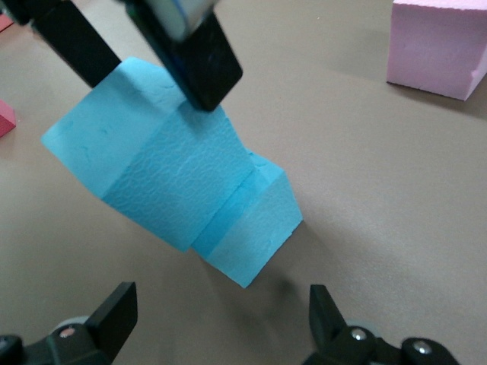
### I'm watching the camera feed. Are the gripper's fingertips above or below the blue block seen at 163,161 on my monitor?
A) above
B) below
B)

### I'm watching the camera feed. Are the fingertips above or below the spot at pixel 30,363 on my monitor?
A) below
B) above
B)

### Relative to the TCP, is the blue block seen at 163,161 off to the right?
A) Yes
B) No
B)

